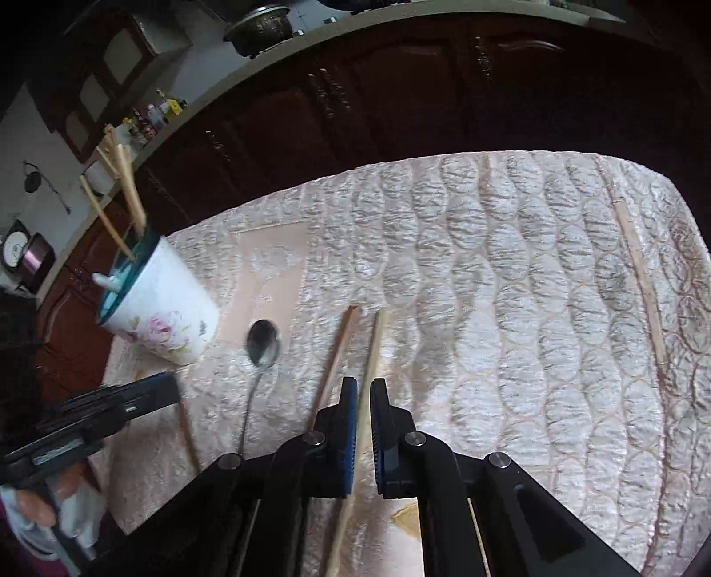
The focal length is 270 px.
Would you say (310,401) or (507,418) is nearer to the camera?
(507,418)

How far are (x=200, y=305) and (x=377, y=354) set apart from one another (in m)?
0.197

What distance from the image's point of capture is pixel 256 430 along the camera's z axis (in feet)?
0.613

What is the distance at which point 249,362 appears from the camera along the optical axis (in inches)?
8.96

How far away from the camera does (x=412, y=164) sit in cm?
21.6

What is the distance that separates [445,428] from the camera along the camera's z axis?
5.63 inches

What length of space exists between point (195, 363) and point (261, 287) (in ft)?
0.371

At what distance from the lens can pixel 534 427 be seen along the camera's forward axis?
12.3 cm

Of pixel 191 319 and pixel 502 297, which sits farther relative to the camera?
pixel 191 319

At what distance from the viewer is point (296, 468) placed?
64 millimetres

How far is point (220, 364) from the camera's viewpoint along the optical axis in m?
0.240

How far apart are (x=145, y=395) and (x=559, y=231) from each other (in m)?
0.305

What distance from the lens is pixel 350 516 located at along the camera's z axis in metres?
0.130

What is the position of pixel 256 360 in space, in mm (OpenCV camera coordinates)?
(-90, 41, 223)

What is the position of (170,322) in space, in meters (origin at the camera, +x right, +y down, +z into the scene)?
(-0.183, 0.008, 0.219)

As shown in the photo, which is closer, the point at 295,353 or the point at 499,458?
the point at 499,458

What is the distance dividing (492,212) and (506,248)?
0.031m

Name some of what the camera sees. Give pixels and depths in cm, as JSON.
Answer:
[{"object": "darker chopstick", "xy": [337, 350], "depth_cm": 20.2}, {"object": "pale chopstick", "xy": [376, 341], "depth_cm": 19.4}, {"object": "quilted cream cloth", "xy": [510, 289], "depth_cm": 17.2}]
